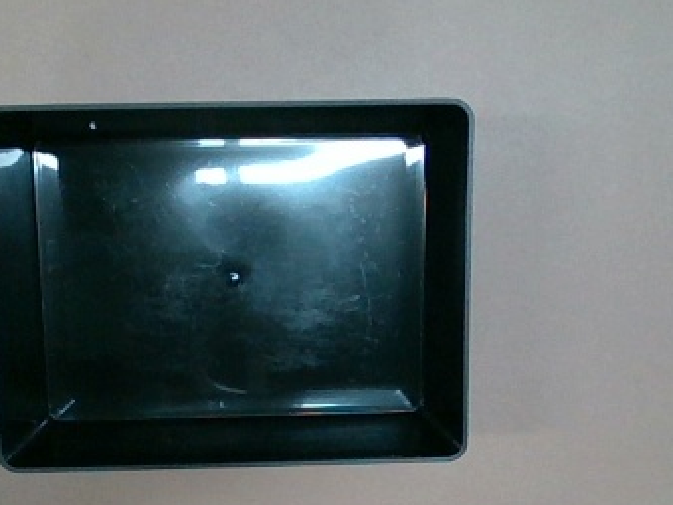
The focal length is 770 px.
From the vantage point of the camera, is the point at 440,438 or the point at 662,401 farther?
the point at 662,401

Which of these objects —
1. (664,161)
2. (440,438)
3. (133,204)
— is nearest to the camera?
(440,438)

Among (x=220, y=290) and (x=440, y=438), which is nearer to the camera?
(x=440, y=438)

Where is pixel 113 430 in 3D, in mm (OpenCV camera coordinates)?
(-172, 137, 568)

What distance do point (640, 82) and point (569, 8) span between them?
0.08m

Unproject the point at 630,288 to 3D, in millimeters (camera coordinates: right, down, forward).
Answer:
(234, 30, 632)

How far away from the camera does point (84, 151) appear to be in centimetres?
58.4

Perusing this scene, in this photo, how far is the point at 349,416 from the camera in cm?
60.5

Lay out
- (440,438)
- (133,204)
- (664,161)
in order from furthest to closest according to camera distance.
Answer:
(664,161) → (133,204) → (440,438)

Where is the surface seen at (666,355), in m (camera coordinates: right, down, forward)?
(0.267, 0.085, 0.637)

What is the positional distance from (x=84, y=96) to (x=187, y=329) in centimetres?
19.5

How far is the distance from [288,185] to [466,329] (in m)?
0.18

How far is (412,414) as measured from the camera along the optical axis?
1.998 ft

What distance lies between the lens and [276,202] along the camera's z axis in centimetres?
60.1

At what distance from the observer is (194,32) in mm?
593

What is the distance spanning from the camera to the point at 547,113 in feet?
2.04

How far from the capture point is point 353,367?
24.07 inches

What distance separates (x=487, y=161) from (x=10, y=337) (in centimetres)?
38.1

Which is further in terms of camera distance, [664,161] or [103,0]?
[664,161]

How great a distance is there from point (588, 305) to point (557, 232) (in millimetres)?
65

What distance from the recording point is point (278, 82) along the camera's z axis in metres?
0.60

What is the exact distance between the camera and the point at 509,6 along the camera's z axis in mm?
615

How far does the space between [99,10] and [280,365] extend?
0.30 meters
